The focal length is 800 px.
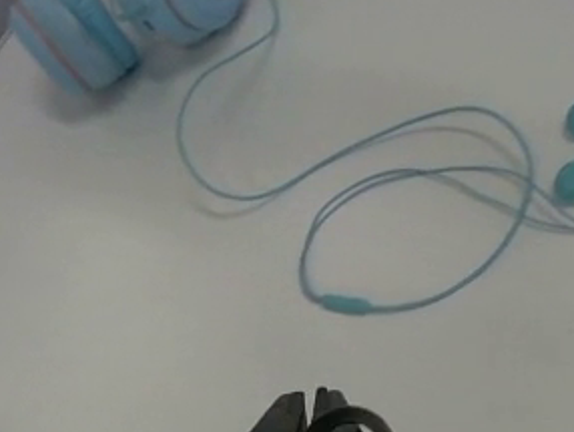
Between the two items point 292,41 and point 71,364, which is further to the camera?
point 292,41

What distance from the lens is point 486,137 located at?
39.9 centimetres

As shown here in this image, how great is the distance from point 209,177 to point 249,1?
0.136 m

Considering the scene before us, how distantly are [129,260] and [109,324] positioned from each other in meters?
0.041

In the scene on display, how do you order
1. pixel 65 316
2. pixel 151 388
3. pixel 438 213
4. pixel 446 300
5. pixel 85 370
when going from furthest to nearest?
pixel 65 316
pixel 85 370
pixel 151 388
pixel 438 213
pixel 446 300

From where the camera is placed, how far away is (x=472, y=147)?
40.0 centimetres

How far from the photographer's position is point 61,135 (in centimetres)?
56.1

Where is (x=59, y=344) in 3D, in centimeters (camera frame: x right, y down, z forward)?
(-13.1, 7.5, 46.2)

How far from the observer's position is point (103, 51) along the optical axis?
0.516 meters

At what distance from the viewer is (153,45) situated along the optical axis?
0.561 meters

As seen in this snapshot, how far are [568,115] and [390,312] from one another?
125 mm

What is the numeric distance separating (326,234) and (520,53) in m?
0.138

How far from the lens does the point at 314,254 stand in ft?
1.348

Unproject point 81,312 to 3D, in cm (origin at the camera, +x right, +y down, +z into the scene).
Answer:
(-11.9, 5.7, 46.7)

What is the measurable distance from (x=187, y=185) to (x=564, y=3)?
0.761ft

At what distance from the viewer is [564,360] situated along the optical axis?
12.69 inches

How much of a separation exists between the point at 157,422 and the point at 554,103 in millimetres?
255

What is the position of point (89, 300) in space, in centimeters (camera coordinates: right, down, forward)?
(-11.5, 5.0, 46.9)

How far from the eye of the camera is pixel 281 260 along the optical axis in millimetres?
418

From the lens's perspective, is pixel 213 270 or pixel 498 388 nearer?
pixel 498 388

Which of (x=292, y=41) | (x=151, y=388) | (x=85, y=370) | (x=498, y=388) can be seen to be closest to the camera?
(x=498, y=388)

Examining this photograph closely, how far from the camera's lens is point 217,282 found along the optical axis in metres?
0.431

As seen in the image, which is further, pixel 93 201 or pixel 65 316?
pixel 93 201
